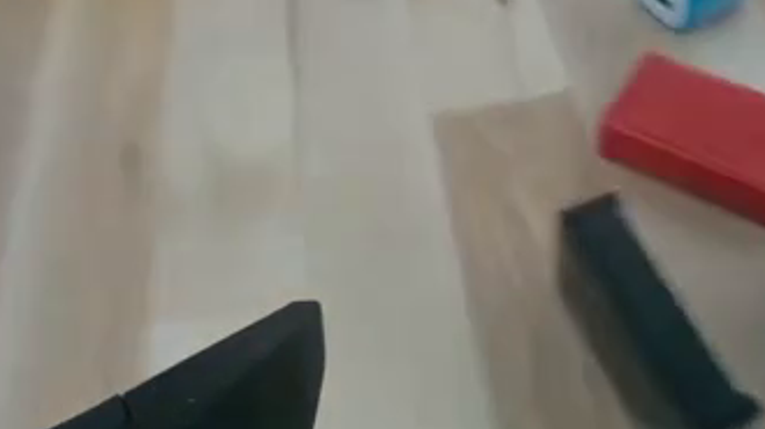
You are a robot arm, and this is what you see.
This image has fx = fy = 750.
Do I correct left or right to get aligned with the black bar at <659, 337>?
right
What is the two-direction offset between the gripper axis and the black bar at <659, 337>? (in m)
right: 0.025 m; down: 0.028 m
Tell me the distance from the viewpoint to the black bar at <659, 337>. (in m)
0.159 m
